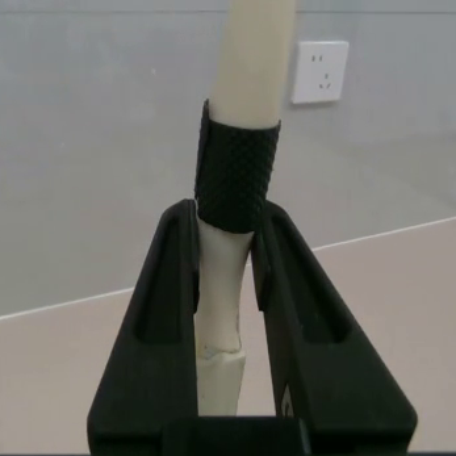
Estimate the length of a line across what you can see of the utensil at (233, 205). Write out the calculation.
True size ~ 1.6 cm
Opposite edges: (196, 200), (260, 209)
Size in pixels = sqrt((260 - 196)**2 + (209 - 200)**2) = 65 px
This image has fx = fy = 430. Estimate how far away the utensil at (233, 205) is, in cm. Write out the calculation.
Depth = focal length * true size / size in pixels = 430 * 1.6 / 65 = 10.6 cm
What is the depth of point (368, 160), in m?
0.563
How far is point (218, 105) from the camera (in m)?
0.096
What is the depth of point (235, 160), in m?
0.099
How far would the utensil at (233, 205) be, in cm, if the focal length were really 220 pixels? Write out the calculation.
Depth = focal length * true size / size in pixels = 220 * 1.6 / 65 = 5.4 cm
